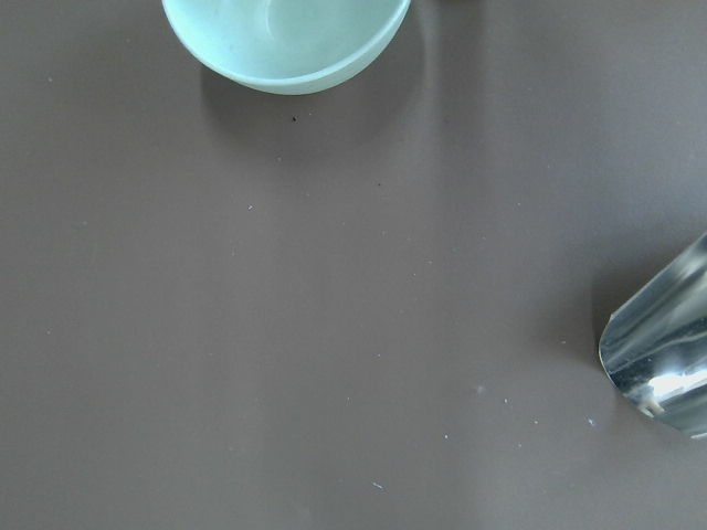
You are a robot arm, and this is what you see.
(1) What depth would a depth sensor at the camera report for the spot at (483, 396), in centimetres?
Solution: ~27.8 cm
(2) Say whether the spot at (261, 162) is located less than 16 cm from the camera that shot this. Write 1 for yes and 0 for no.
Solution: 0
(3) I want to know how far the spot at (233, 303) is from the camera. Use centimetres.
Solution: ~30.4 cm
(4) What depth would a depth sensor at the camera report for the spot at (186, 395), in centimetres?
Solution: ~30.6 cm
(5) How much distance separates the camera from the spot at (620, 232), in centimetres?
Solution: ~27.1 cm
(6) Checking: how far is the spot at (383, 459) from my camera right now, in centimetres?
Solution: ~28.5 cm
